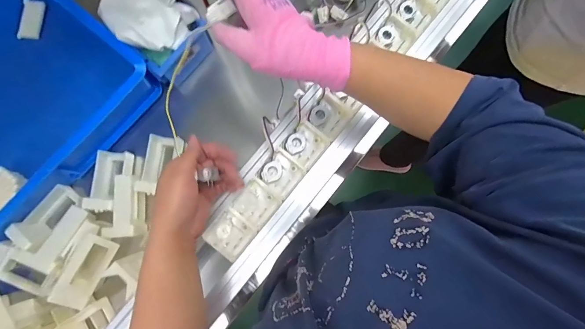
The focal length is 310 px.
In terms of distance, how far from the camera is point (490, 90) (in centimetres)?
29.7

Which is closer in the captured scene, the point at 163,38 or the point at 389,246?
the point at 389,246

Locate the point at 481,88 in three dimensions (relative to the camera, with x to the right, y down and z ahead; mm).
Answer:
(182, -74, 304)

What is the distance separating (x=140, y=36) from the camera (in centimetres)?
49.7

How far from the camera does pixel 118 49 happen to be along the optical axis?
0.50 meters

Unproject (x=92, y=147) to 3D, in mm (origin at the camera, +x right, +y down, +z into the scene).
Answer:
(-348, -30, 547)

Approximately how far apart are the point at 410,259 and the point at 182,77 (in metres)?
0.50

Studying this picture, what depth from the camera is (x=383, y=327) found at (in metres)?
0.22

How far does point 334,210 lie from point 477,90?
10.93 inches

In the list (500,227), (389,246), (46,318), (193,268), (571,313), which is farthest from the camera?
(46,318)

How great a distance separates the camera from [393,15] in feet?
1.46

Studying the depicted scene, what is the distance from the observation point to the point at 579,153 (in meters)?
0.22

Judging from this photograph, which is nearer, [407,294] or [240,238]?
[407,294]

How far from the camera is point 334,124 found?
0.43 m

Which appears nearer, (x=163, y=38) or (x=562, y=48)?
(x=163, y=38)

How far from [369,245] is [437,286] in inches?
2.49

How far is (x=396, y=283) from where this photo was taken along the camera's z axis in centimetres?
23.4

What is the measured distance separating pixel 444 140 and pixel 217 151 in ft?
0.80

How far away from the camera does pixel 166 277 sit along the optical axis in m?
0.31

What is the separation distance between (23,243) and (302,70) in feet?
1.73

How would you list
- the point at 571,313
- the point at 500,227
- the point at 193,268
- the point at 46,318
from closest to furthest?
the point at 571,313 → the point at 500,227 → the point at 193,268 → the point at 46,318

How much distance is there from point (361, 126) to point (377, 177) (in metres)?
0.86

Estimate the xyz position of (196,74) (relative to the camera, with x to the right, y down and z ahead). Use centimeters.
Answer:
(-18.5, -17.4, 60.6)
